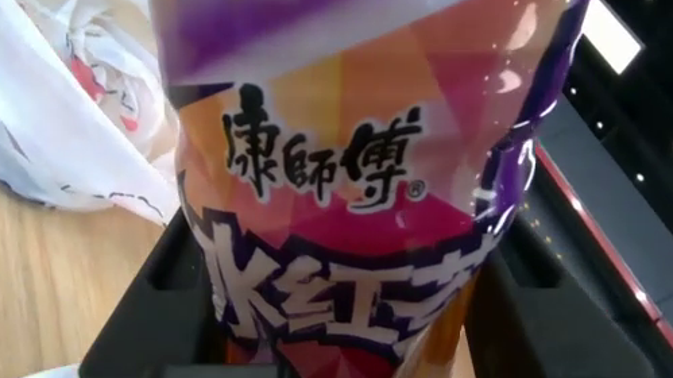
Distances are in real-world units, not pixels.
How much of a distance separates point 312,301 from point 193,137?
0.032 metres

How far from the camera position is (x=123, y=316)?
7.2cm

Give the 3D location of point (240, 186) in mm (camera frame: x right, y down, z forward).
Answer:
(-14, 0, 63)

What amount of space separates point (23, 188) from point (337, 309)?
0.680 ft

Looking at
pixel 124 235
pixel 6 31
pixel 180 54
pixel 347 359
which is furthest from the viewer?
pixel 124 235

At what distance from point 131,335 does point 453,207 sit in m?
0.054

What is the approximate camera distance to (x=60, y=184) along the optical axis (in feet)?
0.710

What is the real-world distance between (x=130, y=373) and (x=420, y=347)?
4.9 centimetres

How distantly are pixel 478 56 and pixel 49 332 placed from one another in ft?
0.733

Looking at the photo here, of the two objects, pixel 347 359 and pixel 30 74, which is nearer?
pixel 347 359

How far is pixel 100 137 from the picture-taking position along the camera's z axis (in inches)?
8.71

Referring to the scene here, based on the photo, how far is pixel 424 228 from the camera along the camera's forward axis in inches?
2.58

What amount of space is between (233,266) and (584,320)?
5.9cm

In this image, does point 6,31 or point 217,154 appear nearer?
point 217,154

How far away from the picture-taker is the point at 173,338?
0.069 metres

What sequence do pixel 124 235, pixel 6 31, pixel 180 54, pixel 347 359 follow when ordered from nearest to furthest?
pixel 180 54
pixel 347 359
pixel 6 31
pixel 124 235

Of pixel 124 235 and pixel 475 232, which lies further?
pixel 124 235

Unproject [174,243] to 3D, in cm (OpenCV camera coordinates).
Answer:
(-3.4, 1.1, 8.9)

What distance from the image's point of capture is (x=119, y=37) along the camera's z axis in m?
0.389

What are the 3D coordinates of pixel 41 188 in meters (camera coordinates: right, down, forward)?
(-0.151, 0.000, 0.213)

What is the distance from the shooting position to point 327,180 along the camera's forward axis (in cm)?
6.1

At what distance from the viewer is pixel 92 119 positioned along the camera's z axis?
217 mm

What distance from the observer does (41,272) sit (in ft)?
0.684
